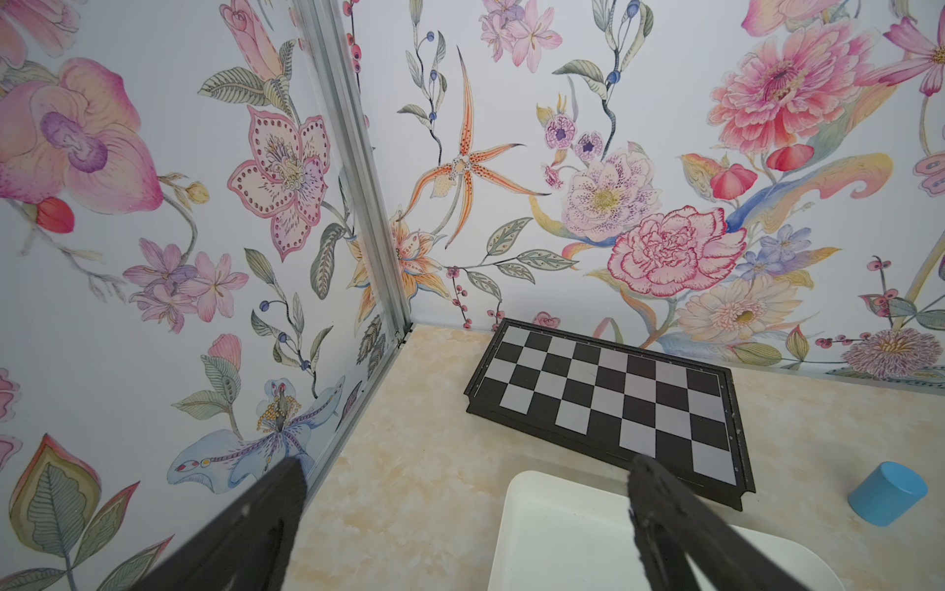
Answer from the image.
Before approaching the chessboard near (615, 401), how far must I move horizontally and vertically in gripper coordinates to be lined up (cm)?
right: 18.3 cm, down: 21.5 cm
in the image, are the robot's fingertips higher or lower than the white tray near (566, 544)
higher
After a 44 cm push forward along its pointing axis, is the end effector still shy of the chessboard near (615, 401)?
no
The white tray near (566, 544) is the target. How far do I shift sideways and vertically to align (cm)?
right: 9.7 cm, down: 27.2 cm
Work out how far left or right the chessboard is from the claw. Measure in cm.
right: 18.3 cm
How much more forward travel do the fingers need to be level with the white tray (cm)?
12.3 cm
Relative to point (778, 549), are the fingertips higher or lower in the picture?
higher
